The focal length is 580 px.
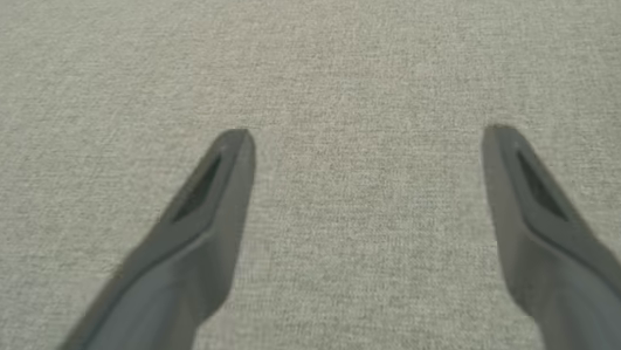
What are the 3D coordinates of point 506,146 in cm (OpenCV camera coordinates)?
(3.3, -0.5, 9.7)

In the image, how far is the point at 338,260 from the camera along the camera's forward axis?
0.195 meters

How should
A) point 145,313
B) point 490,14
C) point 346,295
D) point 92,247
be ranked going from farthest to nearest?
1. point 490,14
2. point 92,247
3. point 346,295
4. point 145,313

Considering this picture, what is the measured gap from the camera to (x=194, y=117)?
0.255 m

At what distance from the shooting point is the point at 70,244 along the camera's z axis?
21.9 cm

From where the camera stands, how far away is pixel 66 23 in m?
0.342

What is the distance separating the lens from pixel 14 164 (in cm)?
25.5

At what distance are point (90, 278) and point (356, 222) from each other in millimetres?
92

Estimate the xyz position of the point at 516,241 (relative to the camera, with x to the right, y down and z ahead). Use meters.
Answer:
(0.031, 0.010, 0.087)

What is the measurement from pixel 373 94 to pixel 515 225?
16.5cm

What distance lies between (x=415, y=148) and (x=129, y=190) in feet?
0.368

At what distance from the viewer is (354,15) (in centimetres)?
29.5

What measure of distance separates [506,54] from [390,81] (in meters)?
0.055

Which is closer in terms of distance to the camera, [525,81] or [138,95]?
[525,81]

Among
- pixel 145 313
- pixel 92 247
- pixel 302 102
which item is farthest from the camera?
pixel 302 102

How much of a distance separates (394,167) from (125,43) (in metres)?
0.176

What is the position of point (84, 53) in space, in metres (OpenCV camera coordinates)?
(-0.121, -0.065, 0.311)

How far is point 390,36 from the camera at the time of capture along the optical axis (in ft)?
0.906

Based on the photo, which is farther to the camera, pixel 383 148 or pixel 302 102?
pixel 302 102

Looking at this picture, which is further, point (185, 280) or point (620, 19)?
point (620, 19)

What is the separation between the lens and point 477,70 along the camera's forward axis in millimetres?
247

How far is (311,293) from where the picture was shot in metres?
0.189

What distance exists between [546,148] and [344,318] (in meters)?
0.098
